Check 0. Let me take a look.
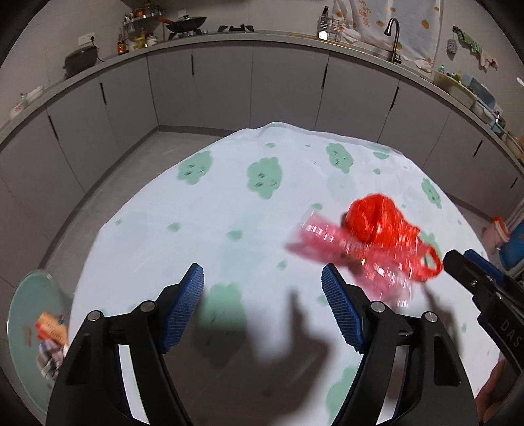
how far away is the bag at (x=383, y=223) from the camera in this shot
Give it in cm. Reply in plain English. The camera sees the bag at (x=383, y=223) at a depth of 17.4 cm.
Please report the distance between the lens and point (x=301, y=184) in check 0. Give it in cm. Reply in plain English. The distance from the camera to point (x=301, y=184) in check 0 is 25.3 cm.
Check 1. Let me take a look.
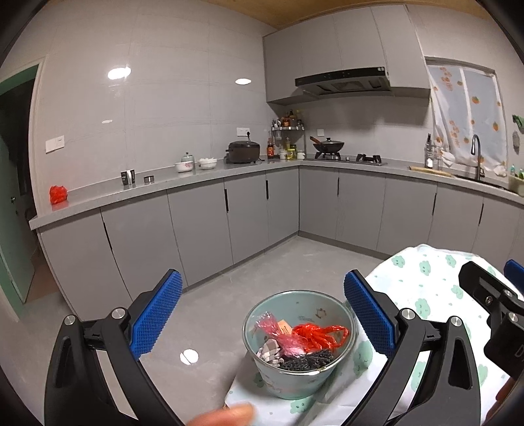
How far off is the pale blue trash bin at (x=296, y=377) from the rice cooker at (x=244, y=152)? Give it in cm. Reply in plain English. distance from the rice cooker at (x=244, y=152) to the pale blue trash bin at (x=296, y=377) is roughly 163.4 cm
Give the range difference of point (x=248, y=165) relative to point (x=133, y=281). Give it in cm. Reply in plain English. The extra depth of point (x=248, y=165) over point (x=133, y=281) is 60.6 cm.
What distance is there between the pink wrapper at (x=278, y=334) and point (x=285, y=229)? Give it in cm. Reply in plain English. The vector from the pink wrapper at (x=278, y=334) to point (x=285, y=229) has a length of 153.4 cm.
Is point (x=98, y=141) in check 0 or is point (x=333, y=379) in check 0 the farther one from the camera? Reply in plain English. Between point (x=333, y=379) in check 0 and point (x=98, y=141) in check 0, the one that lies farther from the camera is point (x=98, y=141) in check 0.
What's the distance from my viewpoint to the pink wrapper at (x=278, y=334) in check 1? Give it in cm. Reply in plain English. The pink wrapper at (x=278, y=334) in check 1 appears at a camera distance of 36.2 cm.
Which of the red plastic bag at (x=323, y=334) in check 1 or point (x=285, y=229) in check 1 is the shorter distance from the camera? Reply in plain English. Measured from the camera, the closer of the red plastic bag at (x=323, y=334) in check 1 and point (x=285, y=229) in check 1 is the red plastic bag at (x=323, y=334) in check 1.
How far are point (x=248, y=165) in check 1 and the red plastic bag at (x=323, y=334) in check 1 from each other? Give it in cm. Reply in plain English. The segment joining point (x=248, y=165) in check 1 and the red plastic bag at (x=323, y=334) in check 1 has a length of 138.1 cm.
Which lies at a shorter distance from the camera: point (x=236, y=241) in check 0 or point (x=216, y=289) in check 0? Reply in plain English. Of point (x=236, y=241) in check 0 and point (x=216, y=289) in check 0, the lower depth value goes to point (x=216, y=289) in check 0.
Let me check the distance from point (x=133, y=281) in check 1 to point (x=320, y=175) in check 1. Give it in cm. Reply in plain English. From point (x=133, y=281) in check 1 to point (x=320, y=175) in check 1 it is 165.0 cm.
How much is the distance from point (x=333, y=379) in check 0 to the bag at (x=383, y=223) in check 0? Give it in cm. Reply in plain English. The segment joining point (x=333, y=379) in check 0 and the bag at (x=383, y=223) in check 0 has a length of 15.1 cm.
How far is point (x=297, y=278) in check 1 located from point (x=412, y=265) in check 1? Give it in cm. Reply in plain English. A straight line from point (x=297, y=278) in check 1 to point (x=412, y=265) in check 1 would be 104.2 cm long.
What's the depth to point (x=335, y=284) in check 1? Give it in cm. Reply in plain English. Point (x=335, y=284) in check 1 is at a depth of 131.9 cm.
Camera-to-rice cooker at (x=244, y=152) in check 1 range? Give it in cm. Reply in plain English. The rice cooker at (x=244, y=152) in check 1 has a depth from the camera of 165.6 cm.
